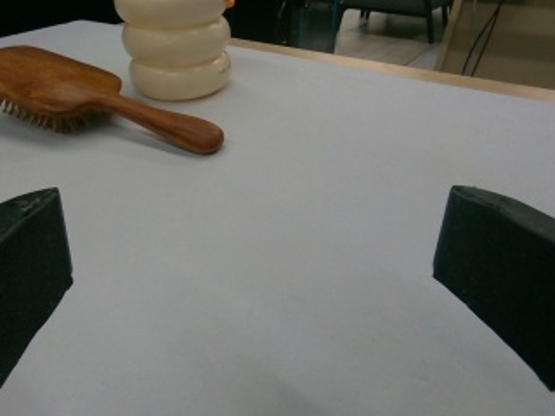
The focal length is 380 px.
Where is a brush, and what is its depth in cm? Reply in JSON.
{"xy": [32, 82], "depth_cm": 30.4}
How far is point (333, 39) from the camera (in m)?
2.114
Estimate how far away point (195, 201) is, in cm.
23.7
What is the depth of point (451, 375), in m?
0.139
